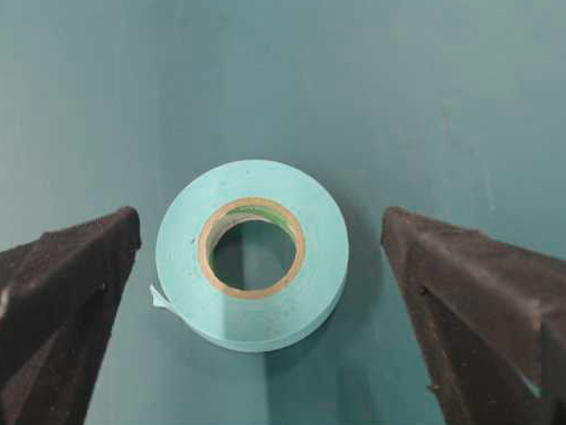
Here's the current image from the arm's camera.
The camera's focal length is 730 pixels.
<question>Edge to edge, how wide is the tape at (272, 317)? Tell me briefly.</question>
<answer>About 0.053 m across.</answer>
